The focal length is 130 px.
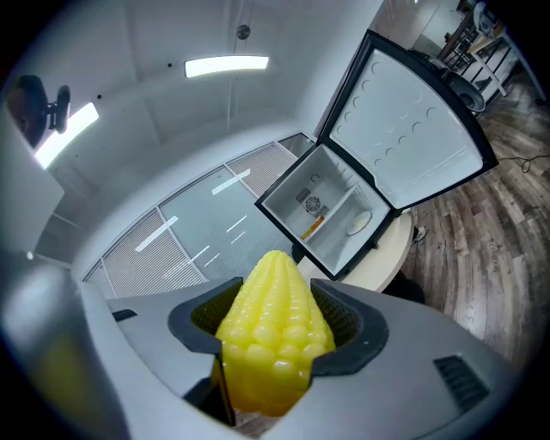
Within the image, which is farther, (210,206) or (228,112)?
(228,112)

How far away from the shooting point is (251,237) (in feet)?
4.816

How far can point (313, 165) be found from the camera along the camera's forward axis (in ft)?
1.962

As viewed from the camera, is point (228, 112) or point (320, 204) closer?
point (320, 204)

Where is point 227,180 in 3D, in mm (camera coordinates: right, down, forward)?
(-678, -500, 1700)

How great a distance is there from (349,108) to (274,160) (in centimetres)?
188.8

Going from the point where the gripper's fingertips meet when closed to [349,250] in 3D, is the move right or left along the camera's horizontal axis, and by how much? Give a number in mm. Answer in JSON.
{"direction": "right", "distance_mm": 313}

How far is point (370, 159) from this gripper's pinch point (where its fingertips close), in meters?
0.493

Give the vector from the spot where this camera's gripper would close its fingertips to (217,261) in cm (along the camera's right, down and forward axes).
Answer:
(-61.6, 42.5, 117.0)

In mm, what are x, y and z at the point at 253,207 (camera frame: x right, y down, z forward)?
(-284, -120, 1629)

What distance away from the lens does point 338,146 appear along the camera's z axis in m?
0.427

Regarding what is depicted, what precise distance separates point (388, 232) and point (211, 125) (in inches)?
117.74

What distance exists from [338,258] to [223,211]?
137.3 cm

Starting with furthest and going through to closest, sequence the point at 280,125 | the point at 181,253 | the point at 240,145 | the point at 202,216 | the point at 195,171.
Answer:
the point at 280,125, the point at 240,145, the point at 195,171, the point at 202,216, the point at 181,253

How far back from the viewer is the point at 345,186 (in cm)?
59.7

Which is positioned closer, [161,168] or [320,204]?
[320,204]

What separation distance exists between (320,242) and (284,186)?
353 millimetres

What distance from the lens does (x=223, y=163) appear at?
177.0cm

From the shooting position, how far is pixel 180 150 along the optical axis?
1699 millimetres

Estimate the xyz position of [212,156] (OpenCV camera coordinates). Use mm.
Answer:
(-987, -934, 1795)

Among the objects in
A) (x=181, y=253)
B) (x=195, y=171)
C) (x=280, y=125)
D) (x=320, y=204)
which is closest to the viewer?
(x=320, y=204)

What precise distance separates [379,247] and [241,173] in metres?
1.825

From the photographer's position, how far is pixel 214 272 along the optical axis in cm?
122.3

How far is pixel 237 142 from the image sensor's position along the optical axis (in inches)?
80.06

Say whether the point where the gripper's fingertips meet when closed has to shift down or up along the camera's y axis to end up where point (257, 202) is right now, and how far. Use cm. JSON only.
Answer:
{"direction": "up", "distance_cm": 11.1}

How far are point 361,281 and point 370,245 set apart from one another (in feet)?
0.513

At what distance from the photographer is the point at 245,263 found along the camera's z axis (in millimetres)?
1341
